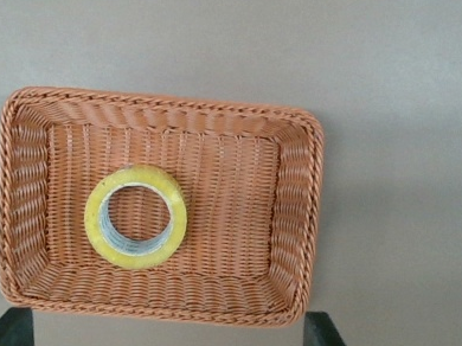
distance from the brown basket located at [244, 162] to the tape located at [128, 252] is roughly 6.7 inches
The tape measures 4.4 inches across.
